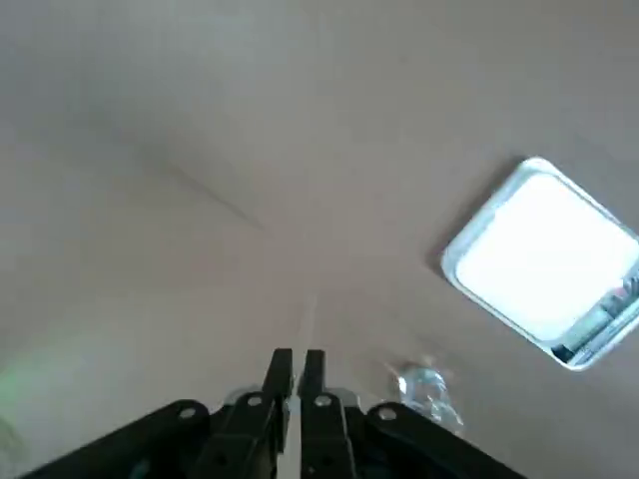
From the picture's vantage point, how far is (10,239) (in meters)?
0.460

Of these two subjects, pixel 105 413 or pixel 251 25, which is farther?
pixel 105 413

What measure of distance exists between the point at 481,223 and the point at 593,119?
5.74 inches

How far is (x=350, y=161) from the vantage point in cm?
40.4

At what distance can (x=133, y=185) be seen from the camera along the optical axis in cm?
43.1

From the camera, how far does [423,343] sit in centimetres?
44.6

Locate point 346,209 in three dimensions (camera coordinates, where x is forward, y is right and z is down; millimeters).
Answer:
(416, 28, -39)

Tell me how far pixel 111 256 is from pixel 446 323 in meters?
0.397

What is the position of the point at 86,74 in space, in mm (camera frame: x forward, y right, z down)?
(406, -249, -181)

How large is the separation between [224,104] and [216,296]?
215 mm

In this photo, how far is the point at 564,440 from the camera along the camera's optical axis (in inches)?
18.12

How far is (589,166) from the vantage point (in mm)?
385

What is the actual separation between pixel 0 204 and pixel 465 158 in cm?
52.8

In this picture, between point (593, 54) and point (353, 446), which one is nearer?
point (353, 446)

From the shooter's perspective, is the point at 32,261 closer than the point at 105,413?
Yes

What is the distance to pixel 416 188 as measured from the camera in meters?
0.405

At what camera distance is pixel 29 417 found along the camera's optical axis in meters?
0.521

